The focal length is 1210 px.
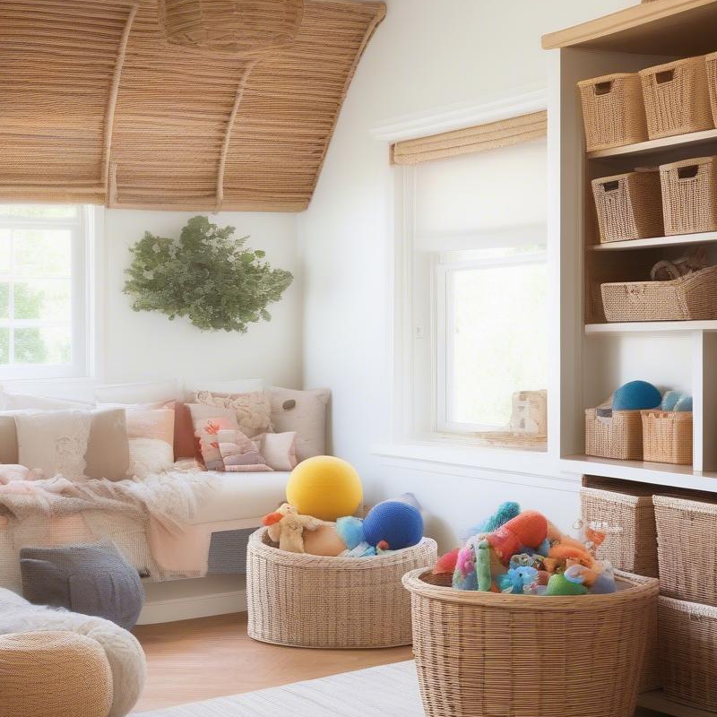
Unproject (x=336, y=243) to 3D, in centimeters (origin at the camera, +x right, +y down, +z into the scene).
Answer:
(-10, -53, 556)

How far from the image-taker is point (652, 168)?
368 cm

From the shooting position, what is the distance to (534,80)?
429 cm

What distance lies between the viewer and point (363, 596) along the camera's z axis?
4284 millimetres

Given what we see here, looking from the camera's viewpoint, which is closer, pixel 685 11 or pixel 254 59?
pixel 685 11

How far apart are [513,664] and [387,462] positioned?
2170 millimetres

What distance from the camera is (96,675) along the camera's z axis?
317 centimetres

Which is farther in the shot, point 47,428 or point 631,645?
point 47,428

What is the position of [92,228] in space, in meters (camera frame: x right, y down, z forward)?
(-1.18, -0.58, 5.42)

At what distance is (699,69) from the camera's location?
321 cm

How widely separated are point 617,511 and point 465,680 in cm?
70

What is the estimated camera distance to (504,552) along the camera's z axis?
10.5 feet

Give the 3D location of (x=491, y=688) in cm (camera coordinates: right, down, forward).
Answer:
(34, 83, 304)

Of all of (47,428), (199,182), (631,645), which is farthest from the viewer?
(199,182)

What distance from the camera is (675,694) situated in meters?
3.29

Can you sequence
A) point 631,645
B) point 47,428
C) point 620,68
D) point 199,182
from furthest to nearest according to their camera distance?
point 199,182, point 47,428, point 620,68, point 631,645

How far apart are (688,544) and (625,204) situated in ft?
3.18

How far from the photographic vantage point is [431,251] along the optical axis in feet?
16.8

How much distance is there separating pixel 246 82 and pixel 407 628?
2.45m

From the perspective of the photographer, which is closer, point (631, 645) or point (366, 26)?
point (631, 645)

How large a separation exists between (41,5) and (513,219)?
198cm

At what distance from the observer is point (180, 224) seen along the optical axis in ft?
18.4

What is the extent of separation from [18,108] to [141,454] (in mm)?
1500
